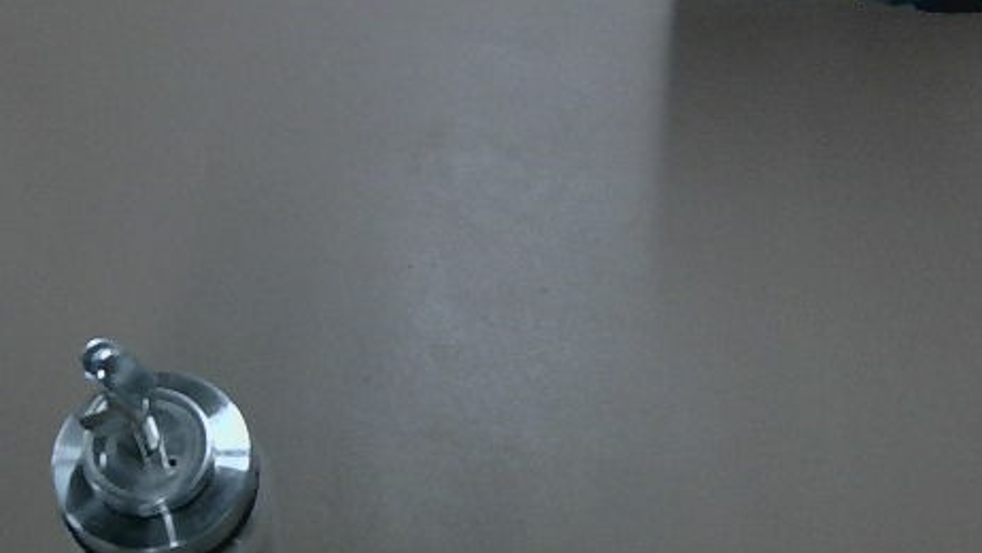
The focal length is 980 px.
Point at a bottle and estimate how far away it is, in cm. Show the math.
Pixel: (156, 466)
Edge pixels: (85, 552), (265, 476)
Apparent size = sqrt((265 - 85)^2 + (552 - 476)^2) = 195 px
Actual size ≈ 5.4 cm
Depth = focal length * actual size / apparent size = 980 * 5.4 / 195 = 27.1 cm
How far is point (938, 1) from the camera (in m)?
0.573
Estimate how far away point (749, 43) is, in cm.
54.5
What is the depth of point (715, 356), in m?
0.462
